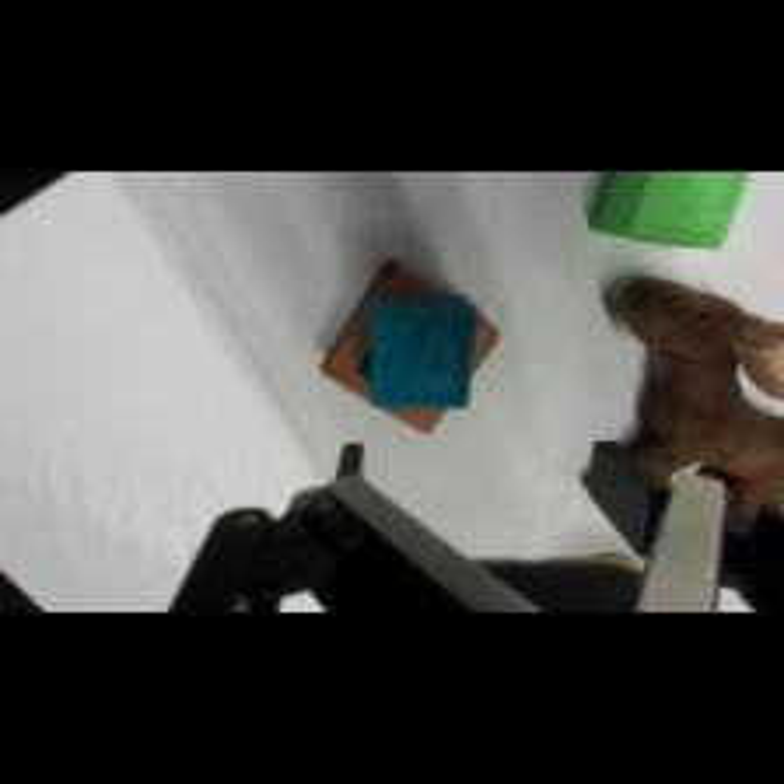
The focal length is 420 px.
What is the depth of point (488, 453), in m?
0.349
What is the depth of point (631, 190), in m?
0.249
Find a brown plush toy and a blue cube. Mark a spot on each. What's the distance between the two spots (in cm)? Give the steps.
Brown plush toy: pixel (705, 418), depth ~ 28.3 cm
Blue cube: pixel (421, 348), depth ~ 22.6 cm
Offset in the image plane ~ 19.7 cm
Depth offset = 28.3 - 22.6 = 5.7 cm
Total distance = sqrt(offset in the image plane**2 + depth offset**2) = sqrt(19.7**2 + 5.7**2) = 20.5 cm
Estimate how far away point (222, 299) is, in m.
0.301
